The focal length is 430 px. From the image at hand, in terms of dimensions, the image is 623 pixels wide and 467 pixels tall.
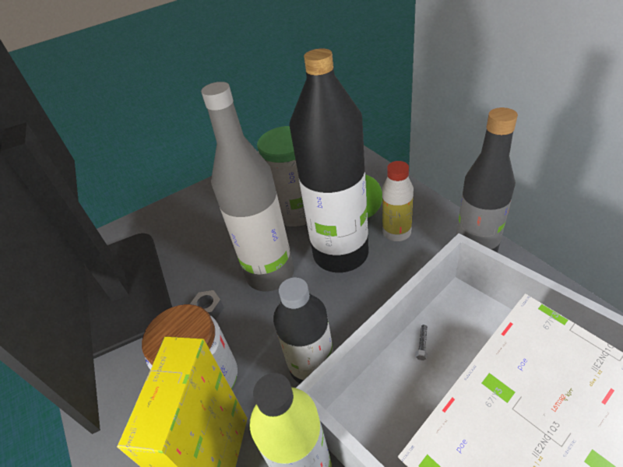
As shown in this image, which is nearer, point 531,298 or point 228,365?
point 531,298

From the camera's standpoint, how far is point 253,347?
0.575 meters

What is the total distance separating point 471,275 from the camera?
1.917 ft

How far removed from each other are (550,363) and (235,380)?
0.350 metres

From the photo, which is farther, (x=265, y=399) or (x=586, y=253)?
(x=586, y=253)

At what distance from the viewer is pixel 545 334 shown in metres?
0.410

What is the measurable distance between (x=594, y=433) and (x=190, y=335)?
0.389 m

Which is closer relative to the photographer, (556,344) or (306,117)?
(556,344)

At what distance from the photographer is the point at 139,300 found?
0.646 m

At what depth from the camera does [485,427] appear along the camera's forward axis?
383 millimetres

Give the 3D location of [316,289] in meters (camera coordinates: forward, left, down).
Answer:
(0.632, -0.007, 0.081)

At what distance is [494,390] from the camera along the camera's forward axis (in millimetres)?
397

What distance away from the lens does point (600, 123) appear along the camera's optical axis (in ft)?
2.363

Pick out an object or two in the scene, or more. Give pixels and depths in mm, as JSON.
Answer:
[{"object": "nut", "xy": [209, 299], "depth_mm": 631}, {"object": "bolt", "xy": [422, 344], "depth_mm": 533}, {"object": "bottle", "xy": [247, 197], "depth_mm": 516}]

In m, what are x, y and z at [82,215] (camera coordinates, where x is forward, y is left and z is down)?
(0.580, 0.308, -0.025)

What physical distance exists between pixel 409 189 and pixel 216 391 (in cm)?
37.5

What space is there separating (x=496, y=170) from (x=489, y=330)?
7.88 inches

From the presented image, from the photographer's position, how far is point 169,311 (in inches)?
19.66
